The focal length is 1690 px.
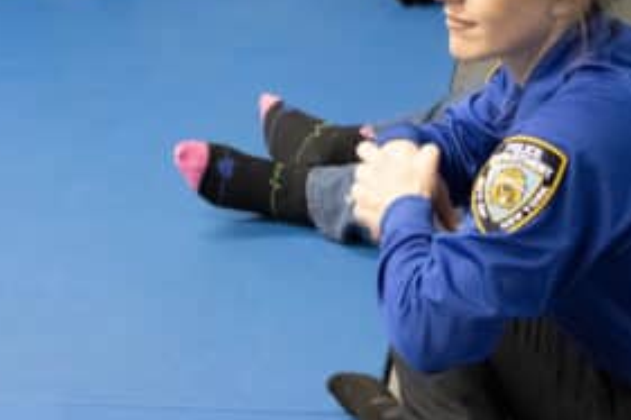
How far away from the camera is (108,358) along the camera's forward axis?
2.97 meters

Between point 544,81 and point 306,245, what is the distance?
1271 mm

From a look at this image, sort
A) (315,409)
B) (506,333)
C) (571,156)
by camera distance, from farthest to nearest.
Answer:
1. (315,409)
2. (506,333)
3. (571,156)

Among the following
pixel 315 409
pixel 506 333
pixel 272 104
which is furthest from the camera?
pixel 272 104

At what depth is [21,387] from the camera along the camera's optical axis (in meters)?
2.90

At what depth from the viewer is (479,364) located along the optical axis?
2353 millimetres

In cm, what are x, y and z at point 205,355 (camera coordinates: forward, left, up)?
(296, 19, -25)

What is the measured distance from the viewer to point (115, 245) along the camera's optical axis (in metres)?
3.33

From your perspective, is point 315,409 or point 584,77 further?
point 315,409

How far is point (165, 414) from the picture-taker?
9.19 feet

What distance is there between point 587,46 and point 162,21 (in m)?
2.45

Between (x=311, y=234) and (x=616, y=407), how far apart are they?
48.7 inches

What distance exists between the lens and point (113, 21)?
441 centimetres

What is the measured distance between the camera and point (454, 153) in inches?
94.8

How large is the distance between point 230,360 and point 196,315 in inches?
6.8

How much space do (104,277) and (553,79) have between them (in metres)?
1.36

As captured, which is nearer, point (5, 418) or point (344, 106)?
point (5, 418)

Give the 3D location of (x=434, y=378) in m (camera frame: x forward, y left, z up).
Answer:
(2.36, -0.17, -0.23)

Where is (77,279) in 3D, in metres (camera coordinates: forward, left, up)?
(3.22, 0.44, -0.13)

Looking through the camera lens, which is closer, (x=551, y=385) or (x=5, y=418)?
(x=551, y=385)

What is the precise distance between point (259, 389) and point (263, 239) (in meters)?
0.55

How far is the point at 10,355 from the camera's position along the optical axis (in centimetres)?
300

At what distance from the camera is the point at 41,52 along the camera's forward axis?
13.9 feet
